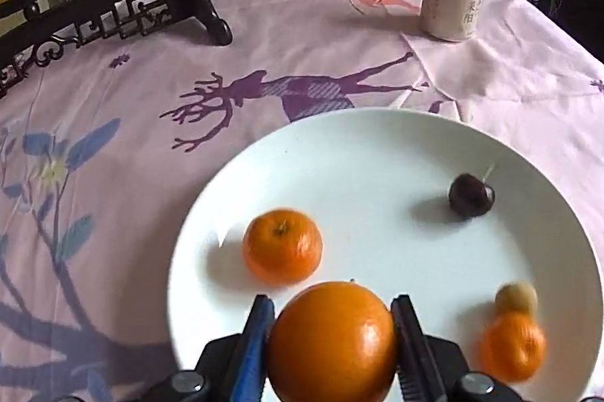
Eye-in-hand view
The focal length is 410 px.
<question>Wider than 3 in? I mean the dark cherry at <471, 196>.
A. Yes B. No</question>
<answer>B. No</answer>
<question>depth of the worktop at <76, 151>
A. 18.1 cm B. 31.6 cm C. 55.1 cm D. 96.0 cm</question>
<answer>B. 31.6 cm</answer>
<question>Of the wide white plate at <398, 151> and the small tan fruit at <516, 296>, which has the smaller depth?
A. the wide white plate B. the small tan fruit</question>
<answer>B. the small tan fruit</answer>
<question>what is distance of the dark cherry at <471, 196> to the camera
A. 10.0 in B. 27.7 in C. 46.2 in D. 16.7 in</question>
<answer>A. 10.0 in</answer>
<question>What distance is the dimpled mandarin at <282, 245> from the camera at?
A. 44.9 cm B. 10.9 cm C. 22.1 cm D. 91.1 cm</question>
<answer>C. 22.1 cm</answer>
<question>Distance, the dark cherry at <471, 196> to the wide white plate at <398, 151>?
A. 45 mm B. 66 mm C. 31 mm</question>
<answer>B. 66 mm</answer>
